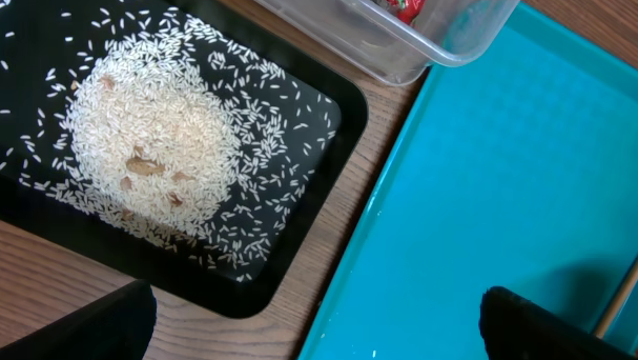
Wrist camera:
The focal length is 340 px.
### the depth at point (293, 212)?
~274 millimeters

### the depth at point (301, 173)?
~271 millimeters

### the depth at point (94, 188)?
~251 millimeters

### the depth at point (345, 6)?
~252 millimeters

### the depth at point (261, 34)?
~243 millimeters

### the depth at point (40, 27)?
~234 millimeters

